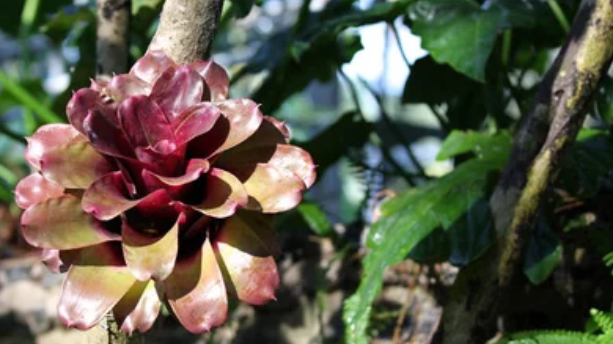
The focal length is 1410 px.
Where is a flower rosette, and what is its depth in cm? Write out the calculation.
Position in the image: (161, 197)
Edges: (44, 259), (286, 128)
Apparent size = √((286 − 44)² + (259 − 128)²) = 275 px
Real size ≈ 31.8 cm
Distance from the camera = focal length × real size ÷ apparent size = 1410 × 31.8 ÷ 275 = 163.0 cm
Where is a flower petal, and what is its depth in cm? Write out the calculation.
Position in the image: (197, 291)
Edges: (200, 332), (203, 241)
Apparent size = √((203 − 200)² + (332 − 241)²) = 91 px
Real size ≈ 10.4 cm
Distance from the camera = focal length × real size ÷ apparent size = 1410 × 10.4 ÷ 91 = 161.1 cm
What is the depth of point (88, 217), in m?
1.64
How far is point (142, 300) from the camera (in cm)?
161.5
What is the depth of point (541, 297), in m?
2.29
